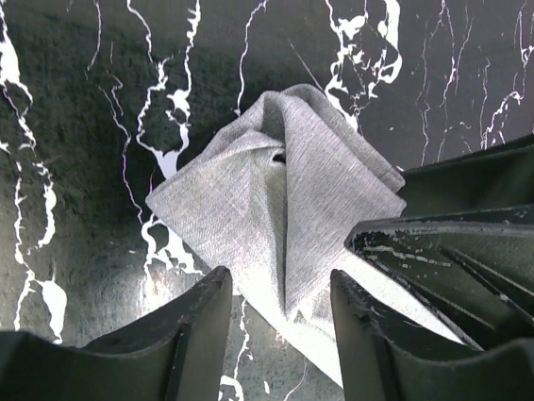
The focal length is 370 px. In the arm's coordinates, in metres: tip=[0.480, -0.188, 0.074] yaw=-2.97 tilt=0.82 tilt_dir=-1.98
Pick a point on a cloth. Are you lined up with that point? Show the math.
Cloth: at (269, 203)
Where the gripper would land if lowered straight down: (249, 257)
Gap right in the image ≈ 0.012 m
Gap up in the image ≈ 0.025 m
Image right, in the arm's axes = (cos(yaw), sin(yaw)) = (cos(-2.97), sin(-2.97)) = (-0.985, -0.171)
Image up, in the arm's axes = (-sin(yaw), cos(yaw)) = (0.171, -0.985)
Move = gap right × image right + gap up × image up = 0.012 × (-0.985, -0.171) + 0.025 × (0.171, -0.985) = (-0.008, -0.027) m
Goal = tip + move = (0.480, -0.188) + (-0.008, -0.027) = (0.472, -0.215) m
Distance to move = √((-0.008)² + (-0.027)²) = 0.028 m
Lined up (within 0.02 m)? 0.028 ≥ 0.02, so no
